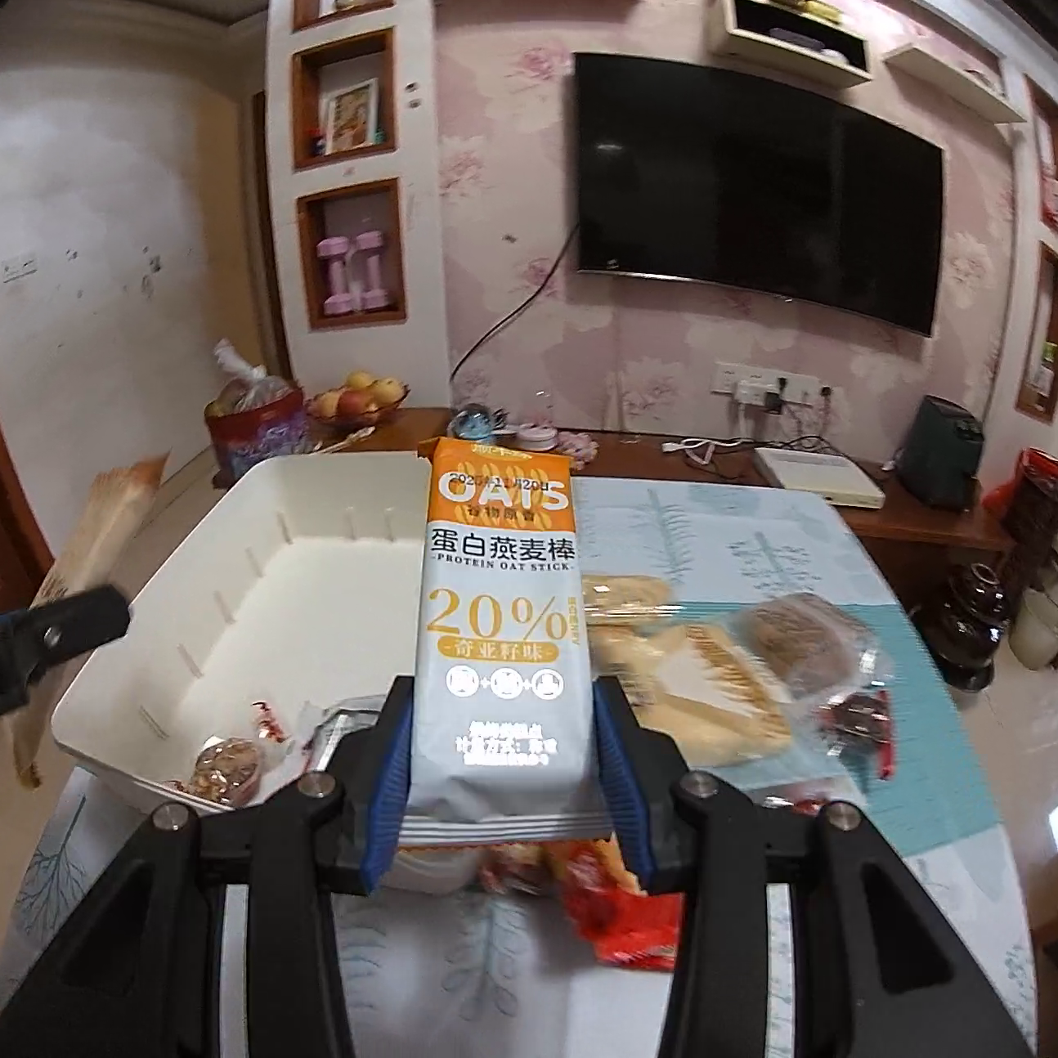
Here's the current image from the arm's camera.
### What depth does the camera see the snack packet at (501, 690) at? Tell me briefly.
The snack packet at (501, 690) appears at a camera distance of 9.8 centimeters.

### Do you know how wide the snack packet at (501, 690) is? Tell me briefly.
The physical width of the snack packet at (501, 690) comes out to 3.6 centimeters.

